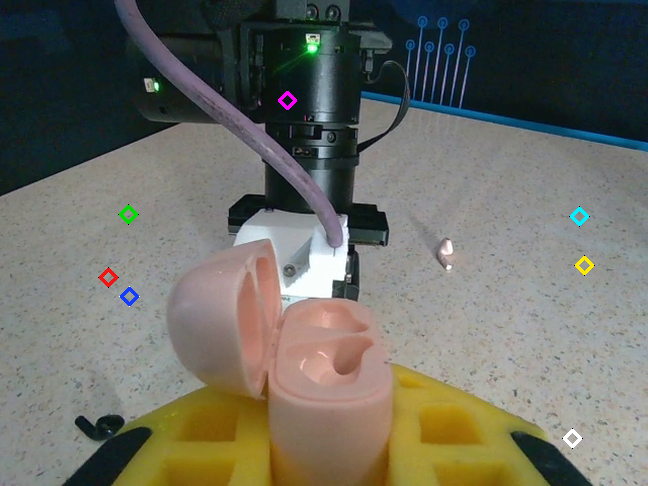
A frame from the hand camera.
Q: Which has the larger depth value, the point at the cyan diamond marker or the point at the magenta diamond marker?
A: the point at the cyan diamond marker
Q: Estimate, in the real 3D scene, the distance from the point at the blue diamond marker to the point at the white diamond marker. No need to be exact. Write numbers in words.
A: thirty-five centimetres
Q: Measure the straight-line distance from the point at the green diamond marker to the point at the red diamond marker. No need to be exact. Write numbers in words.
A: eleven centimetres
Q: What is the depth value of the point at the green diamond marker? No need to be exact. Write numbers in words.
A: forty-five centimetres
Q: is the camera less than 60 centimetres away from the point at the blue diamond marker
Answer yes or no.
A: yes
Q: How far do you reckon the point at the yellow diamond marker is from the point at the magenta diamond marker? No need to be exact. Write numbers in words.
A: thirty-one centimetres
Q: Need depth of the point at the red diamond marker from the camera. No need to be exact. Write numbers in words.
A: thirty-seven centimetres
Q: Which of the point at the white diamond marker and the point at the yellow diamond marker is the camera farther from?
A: the point at the yellow diamond marker
